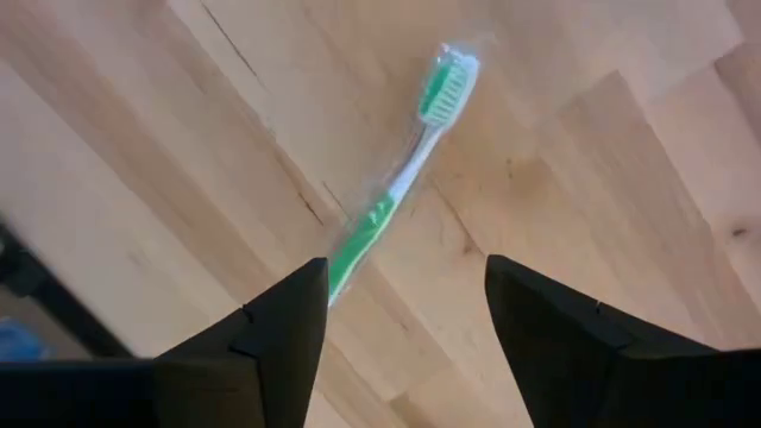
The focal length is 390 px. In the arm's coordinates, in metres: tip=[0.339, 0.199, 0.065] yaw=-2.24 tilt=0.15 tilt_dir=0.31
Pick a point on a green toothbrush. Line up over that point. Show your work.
Green toothbrush: at (398, 195)
Where the gripper would land: (421, 204)
Error right in the picture ≈ -0.010 m
Error up in the picture ≈ 0.005 m
Picture right, in the arm's axes = (cos(yaw), sin(yaw)) = (cos(-2.24), sin(-2.24)) = (-0.620, -0.784)
Picture up, in the arm's axes = (-sin(yaw), cos(yaw)) = (0.784, -0.620)
Move = error right × picture right + error up × picture up = -0.010 × (-0.620, -0.784) + 0.005 × (0.784, -0.620) = (0.010, 0.005) m
New position = tip + move = (0.339, 0.199) + (0.010, 0.005) = (0.349, 0.204) m
Distance to move = √(0.010² + 0.005²) = 0.011 m
Lined up before moving (within 0.02 m)? 0.011 < 0.02, so yes
